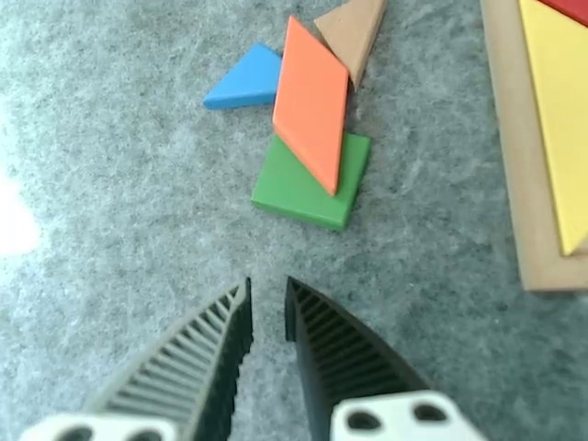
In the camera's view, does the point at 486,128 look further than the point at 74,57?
No

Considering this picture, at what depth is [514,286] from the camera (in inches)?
5.34

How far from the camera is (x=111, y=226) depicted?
16.7 centimetres

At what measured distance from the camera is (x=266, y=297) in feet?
0.48

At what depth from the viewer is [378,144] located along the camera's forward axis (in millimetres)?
152

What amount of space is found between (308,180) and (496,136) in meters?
0.07

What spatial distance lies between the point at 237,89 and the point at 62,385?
0.427 ft

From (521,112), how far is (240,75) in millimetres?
102

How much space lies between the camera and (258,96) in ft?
0.53

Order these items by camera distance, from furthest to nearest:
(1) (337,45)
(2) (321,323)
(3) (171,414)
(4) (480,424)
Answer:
(1) (337,45) → (4) (480,424) → (2) (321,323) → (3) (171,414)

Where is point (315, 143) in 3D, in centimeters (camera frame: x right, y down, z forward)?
(1.1, -2.5, 14.4)

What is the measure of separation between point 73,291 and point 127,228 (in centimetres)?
3.2

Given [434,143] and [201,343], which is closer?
[201,343]

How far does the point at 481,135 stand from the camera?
0.14m

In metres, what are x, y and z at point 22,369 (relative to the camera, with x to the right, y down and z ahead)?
(-0.101, 0.059, 0.161)

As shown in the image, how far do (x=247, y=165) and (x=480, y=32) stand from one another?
99 millimetres

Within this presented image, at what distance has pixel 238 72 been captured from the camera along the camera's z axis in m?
0.17

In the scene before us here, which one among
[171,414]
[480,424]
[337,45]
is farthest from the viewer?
[337,45]

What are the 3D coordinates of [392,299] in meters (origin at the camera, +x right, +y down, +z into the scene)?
(0.036, 0.028, 0.140)

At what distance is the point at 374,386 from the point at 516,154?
3.75 inches

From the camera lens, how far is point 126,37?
0.618ft

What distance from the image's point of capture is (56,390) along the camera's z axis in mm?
156

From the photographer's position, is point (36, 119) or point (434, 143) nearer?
point (434, 143)
